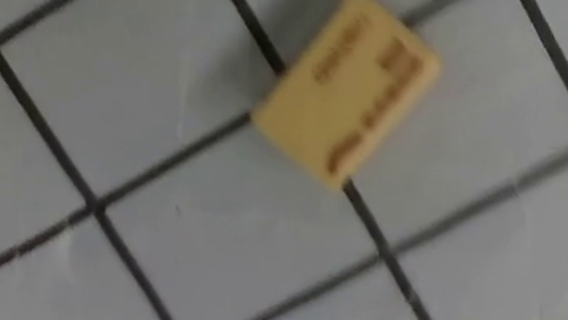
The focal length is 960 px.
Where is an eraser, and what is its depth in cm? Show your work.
Position in the image: (347, 91)
Edges: (290, 158), (402, 24)
Size in the image = √((402 - 290)² + (158 - 24)²) = 175 px
Actual size ≈ 3.6 cm
Distance from the camera = focal length · actual size / size in the image = 960 · 3.6 / 175 = 19.7 cm
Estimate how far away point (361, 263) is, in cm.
22.0
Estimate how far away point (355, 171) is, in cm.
21.5
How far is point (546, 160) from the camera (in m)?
0.21
